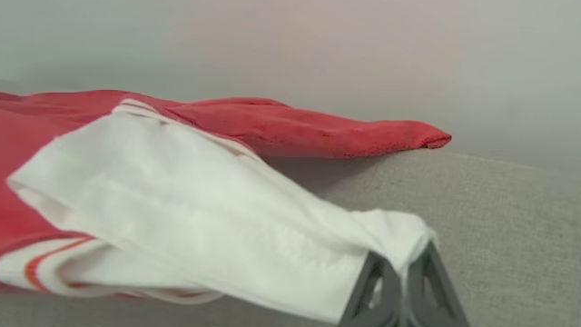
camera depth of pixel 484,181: 10.8 in
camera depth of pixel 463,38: 15.6 in
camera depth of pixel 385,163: 12.1 in
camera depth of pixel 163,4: 21.1 in
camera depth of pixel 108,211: 6.1 in
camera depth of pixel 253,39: 20.1 in
